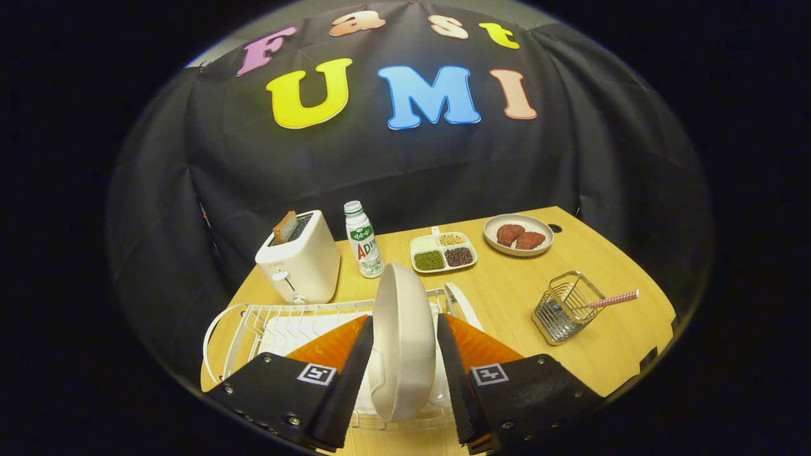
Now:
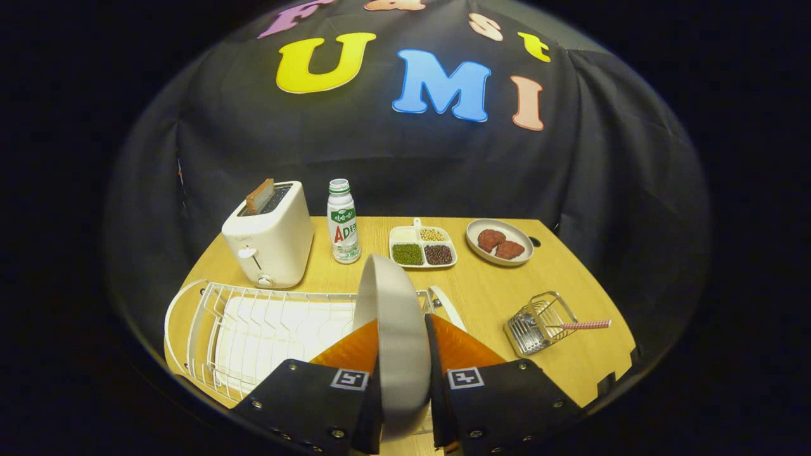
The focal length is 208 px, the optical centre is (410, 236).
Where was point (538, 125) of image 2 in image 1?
[531, 113]
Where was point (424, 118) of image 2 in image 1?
[421, 131]
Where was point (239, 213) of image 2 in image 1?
[269, 244]
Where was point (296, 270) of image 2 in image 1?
[327, 287]
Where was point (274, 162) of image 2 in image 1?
[293, 196]
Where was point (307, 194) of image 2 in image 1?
[328, 220]
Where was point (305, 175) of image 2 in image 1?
[324, 203]
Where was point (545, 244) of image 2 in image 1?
[567, 229]
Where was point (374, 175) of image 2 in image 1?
[388, 193]
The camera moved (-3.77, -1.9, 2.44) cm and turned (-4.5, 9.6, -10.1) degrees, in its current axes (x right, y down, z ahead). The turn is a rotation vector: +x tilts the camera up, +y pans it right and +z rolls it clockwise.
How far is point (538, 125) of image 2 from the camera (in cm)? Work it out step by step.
Same point in image 1: (531, 113)
Lens distortion: too large to triangulate
Depth by eye ≈ 64.3 cm
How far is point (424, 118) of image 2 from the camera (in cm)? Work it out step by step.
Same point in image 1: (421, 131)
Lens distortion: too large to triangulate
Depth by eye ≈ 56.3 cm
